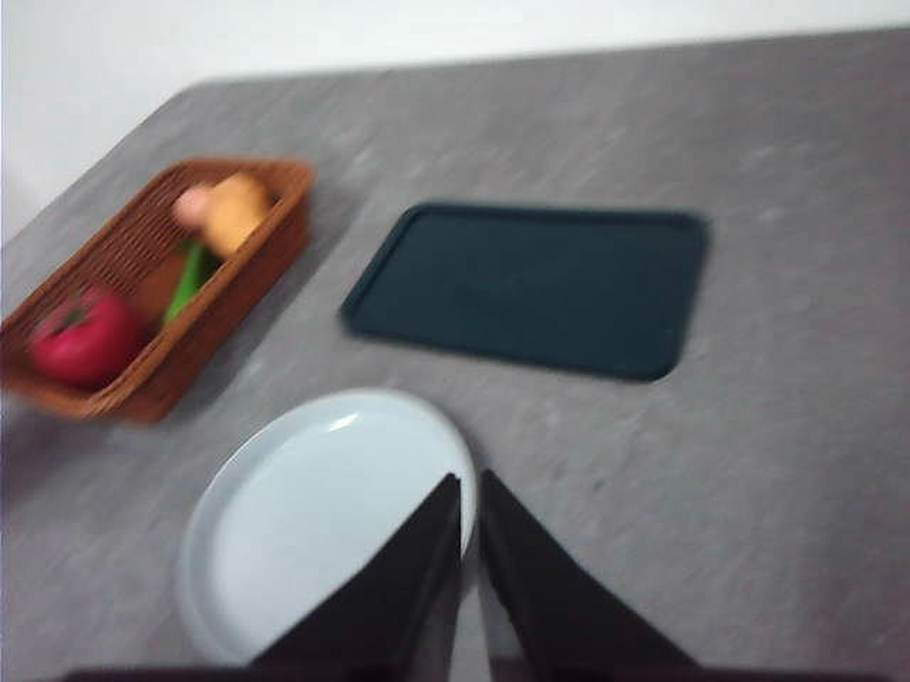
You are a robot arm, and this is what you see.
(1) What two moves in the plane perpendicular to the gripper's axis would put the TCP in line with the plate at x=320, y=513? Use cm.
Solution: Left 9 centimetres and down 18 centimetres
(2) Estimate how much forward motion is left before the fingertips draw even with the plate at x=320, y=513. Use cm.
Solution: Roughly 23 centimetres
